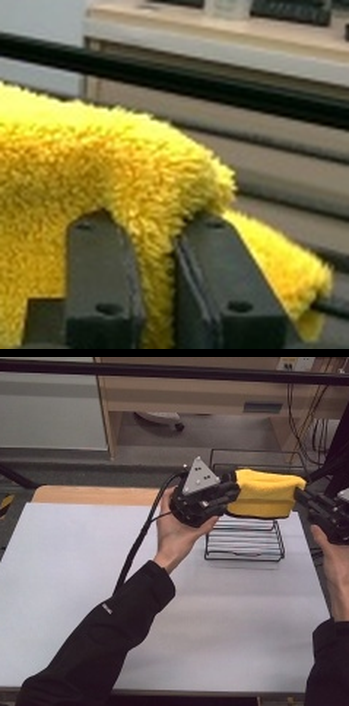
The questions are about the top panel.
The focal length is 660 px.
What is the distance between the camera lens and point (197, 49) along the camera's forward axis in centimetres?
136.3

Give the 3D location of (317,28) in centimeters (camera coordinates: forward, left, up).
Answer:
(150.7, -30.5, 31.6)

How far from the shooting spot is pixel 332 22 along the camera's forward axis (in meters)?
1.58

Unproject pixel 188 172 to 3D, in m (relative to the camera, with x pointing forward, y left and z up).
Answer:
(0.092, -0.002, 0.000)

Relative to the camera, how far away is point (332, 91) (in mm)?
1316

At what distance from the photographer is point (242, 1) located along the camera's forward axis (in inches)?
57.84

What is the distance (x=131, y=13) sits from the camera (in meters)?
1.44

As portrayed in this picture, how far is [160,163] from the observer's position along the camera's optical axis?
0.09 metres

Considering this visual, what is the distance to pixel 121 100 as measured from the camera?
4.813ft

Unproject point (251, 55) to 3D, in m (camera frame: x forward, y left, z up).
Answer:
(1.329, -0.144, 0.230)

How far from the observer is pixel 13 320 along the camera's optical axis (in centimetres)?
11.4

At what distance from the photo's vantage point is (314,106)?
1.02m
